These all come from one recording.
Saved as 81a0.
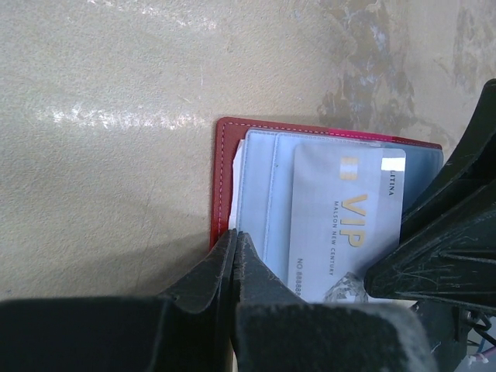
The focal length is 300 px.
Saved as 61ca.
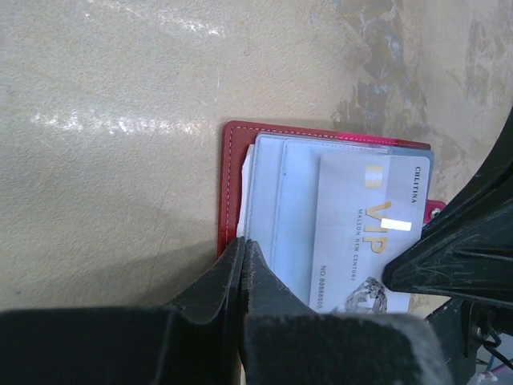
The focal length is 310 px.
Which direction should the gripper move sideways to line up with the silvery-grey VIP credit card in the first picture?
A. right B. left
A

